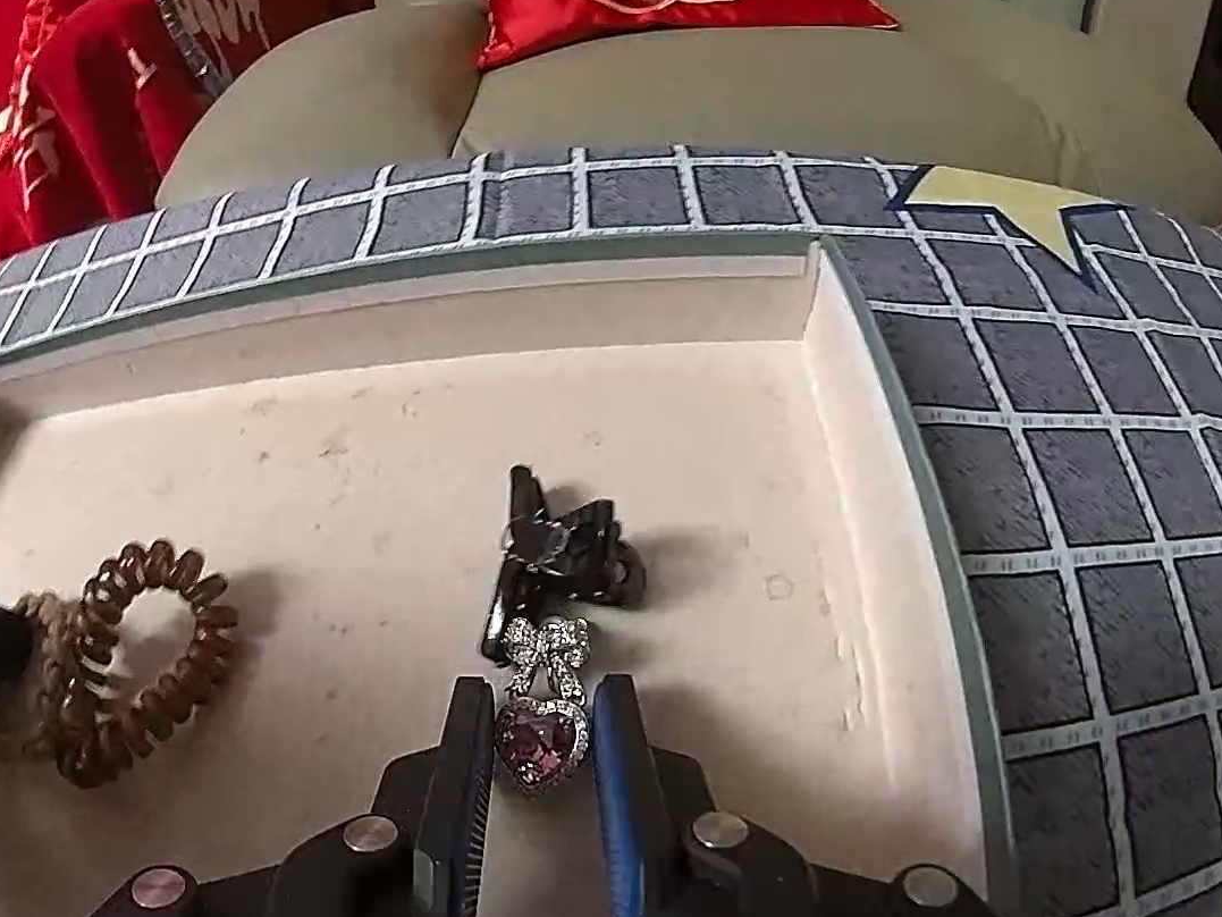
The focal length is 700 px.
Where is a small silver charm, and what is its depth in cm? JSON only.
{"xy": [540, 735], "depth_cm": 12.4}
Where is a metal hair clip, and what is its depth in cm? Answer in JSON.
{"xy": [571, 556], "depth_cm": 13.3}
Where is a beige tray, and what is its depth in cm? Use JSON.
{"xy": [331, 444], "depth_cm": 17.6}
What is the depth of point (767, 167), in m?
0.227
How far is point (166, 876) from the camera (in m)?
0.062
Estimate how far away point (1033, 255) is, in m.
0.190
